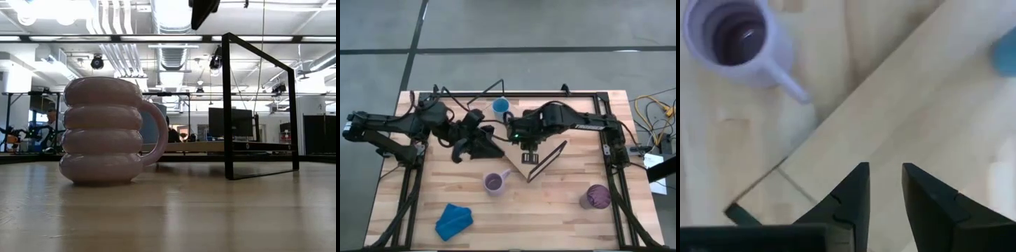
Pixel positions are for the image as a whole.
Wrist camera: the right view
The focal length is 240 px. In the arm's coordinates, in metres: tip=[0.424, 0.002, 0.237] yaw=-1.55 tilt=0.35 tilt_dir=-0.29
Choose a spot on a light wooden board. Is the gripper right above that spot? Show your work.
Light wooden board: at (929, 111)
Spot straight below the gripper: (860, 141)
Gap right in the picture ≈ 0.091 m
Gap up in the picture ≈ 0.040 m
Picture right, in the arm's axes = (cos(yaw), sin(yaw)) = (cos(-1.55), sin(-1.55)) = (0.021, -1.000)
Picture up, in the arm's axes = (-sin(yaw), cos(yaw)) = (1.000, 0.021)
Move = gap right × picture right + gap up × picture up = 0.091 × (0.021, -1.000) + 0.040 × (1.000, 0.021) = (0.042, -0.090) m
Goal = tip + move = (0.424, 0.002) + (0.042, -0.090) = (0.466, -0.088) m
Length of the move = √(0.042² + (-0.090)²) = 0.099 m
Lined up (within 0.02 m)? 0.099 ≥ 0.02, so no
